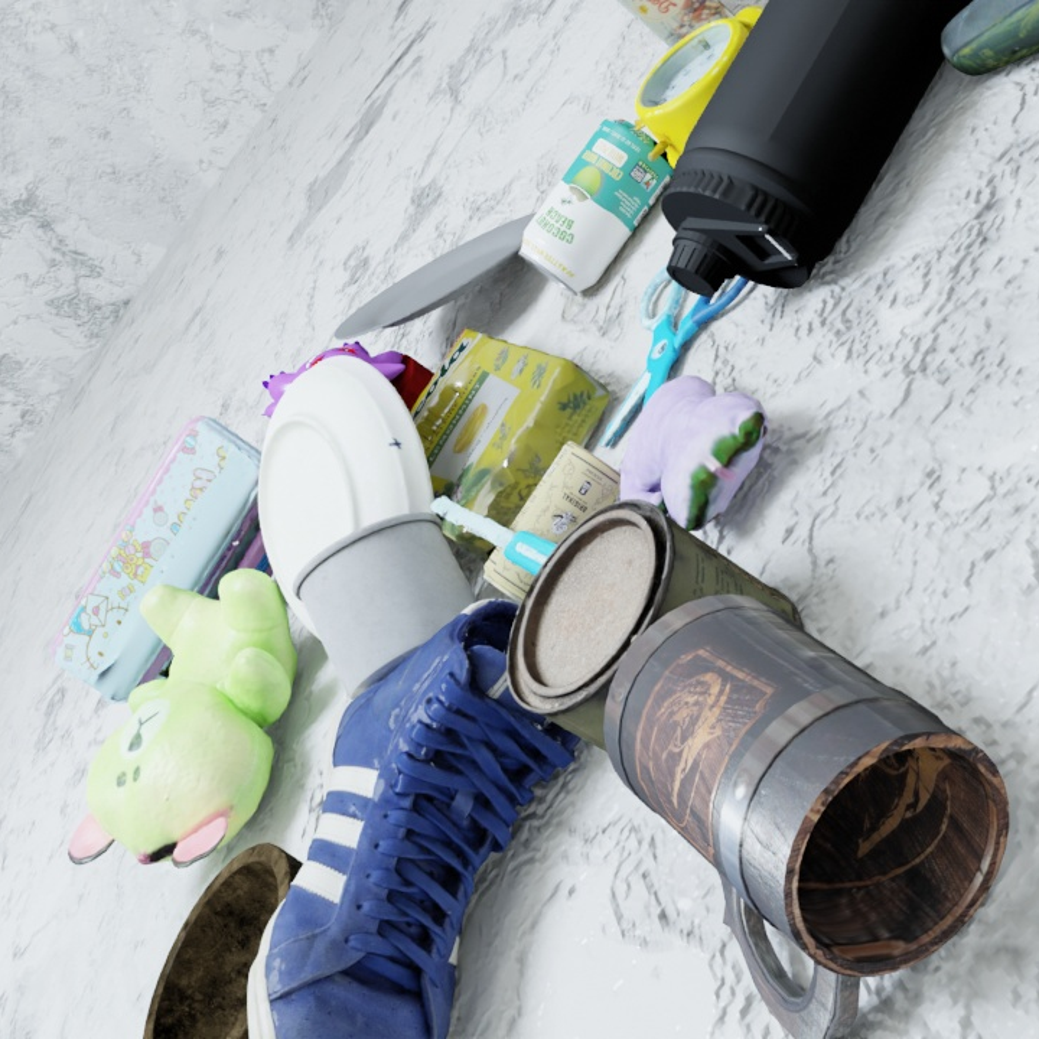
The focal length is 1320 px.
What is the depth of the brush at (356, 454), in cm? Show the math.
Opposite edges: (258, 501), (415, 422)
True span across the line of sight ≈ 12.1 cm
Span in pixels = √((415 - 258)² + (501 - 422)²) = 176 px
Distance from the camera = focal length · true span / span in pixels = 1320 · 12.1 / 176 = 90.8 cm
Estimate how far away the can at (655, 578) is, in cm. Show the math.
Opposite edges: (515, 701), (736, 564)
True span across the line of sight ≈ 9.9 cm
Span in pixels = √((736 - 515)² + (701 - 564)²) = 260 px
Distance from the camera = focal length · true span / span in pixels = 1320 · 9.9 / 260 = 50.3 cm
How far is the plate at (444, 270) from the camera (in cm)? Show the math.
Opposite edges: (334, 336), (531, 218)
True span across the line of sight ≈ 16.4 cm
Span in pixels = √((531 - 334)² + (336 - 218)²) = 230 px
Distance from the camera = focal length · true span / span in pixels = 1320 · 16.4 / 230 = 94.1 cm
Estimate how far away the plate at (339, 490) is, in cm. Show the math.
Opposite edges: (317, 363), (316, 635)
True span across the line of sight ≈ 16.1 cm
Span in pixels = √((317 - 316)² + (635 - 363)²) = 272 px
Distance from the camera = focal length · true span / span in pixels = 1320 · 16.1 / 272 = 78.1 cm
